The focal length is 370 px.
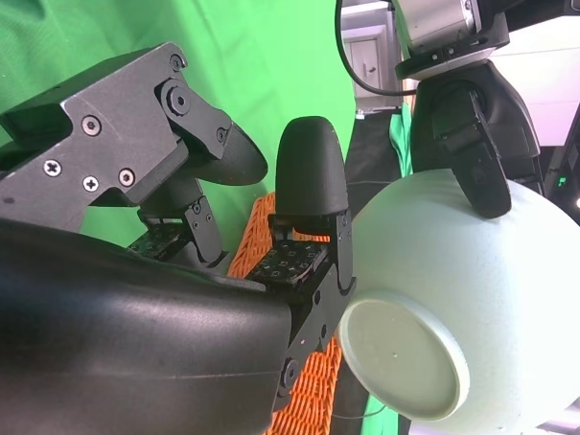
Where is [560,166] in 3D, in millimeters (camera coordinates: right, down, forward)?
(3639, -690, 4903)

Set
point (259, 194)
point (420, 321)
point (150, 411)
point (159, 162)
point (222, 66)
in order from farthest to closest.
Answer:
point (259, 194), point (222, 66), point (420, 321), point (159, 162), point (150, 411)

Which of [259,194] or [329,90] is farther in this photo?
[329,90]

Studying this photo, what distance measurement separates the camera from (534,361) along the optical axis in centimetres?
19.7

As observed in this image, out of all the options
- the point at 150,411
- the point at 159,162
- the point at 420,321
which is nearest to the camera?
the point at 150,411

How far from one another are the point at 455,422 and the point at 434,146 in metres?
0.191

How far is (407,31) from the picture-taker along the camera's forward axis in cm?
26.6

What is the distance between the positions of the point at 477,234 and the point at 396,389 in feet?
0.370

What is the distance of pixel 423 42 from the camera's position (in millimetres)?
266

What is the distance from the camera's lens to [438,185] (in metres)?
0.252

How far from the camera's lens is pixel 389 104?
224.1cm

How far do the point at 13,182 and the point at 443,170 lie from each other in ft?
0.863

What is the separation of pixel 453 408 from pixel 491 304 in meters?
0.064

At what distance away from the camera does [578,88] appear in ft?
7.145

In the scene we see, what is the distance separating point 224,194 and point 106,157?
0.946 ft

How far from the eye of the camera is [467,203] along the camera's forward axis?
22.7 centimetres

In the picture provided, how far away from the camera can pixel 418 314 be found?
8.11 inches

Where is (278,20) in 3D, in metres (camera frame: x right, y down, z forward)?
(-0.015, -0.258, 0.484)

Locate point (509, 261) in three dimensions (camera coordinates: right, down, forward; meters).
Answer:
(0.119, 0.024, 0.198)

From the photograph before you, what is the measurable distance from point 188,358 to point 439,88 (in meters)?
0.273

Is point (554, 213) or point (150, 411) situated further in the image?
point (554, 213)

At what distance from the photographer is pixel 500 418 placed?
0.693 ft

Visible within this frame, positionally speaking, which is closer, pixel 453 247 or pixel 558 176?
pixel 453 247
